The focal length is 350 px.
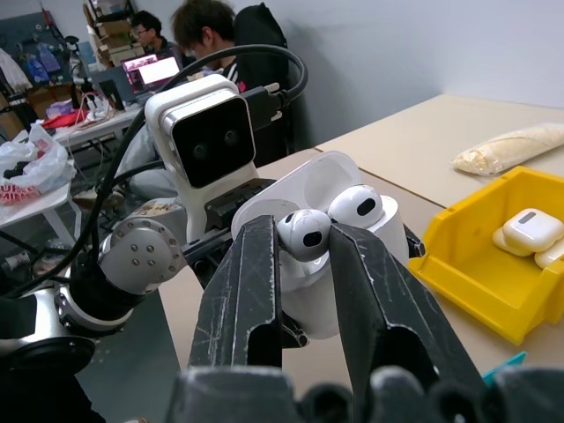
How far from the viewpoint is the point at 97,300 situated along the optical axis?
27.5 centimetres

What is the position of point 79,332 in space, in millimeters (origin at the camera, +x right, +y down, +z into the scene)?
(-162, 100, 283)

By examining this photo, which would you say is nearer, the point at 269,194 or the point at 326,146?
the point at 269,194

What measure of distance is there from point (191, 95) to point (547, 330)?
32.2 cm

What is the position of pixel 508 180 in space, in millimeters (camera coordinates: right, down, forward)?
(238, -31, 355)

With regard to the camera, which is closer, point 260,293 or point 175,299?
point 260,293

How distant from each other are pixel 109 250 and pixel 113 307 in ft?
0.175

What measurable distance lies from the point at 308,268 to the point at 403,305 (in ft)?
0.177

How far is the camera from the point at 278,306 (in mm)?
61

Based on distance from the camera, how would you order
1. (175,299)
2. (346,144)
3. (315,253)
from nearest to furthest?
1. (315,253)
2. (175,299)
3. (346,144)

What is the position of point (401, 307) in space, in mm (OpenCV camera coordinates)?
(22, 17, 62)

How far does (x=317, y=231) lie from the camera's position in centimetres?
9.7

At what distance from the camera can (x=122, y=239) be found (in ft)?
0.840

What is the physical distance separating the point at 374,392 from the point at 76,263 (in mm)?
286

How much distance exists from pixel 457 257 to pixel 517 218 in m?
0.072

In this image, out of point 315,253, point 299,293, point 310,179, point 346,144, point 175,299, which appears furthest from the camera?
point 346,144

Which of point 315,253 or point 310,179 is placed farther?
point 310,179

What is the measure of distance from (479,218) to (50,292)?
404 millimetres

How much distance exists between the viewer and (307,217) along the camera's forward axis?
0.096 meters

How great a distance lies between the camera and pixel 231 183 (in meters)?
0.203

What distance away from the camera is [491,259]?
0.363 metres

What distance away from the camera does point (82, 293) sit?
0.899 feet

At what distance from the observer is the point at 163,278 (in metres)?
0.271
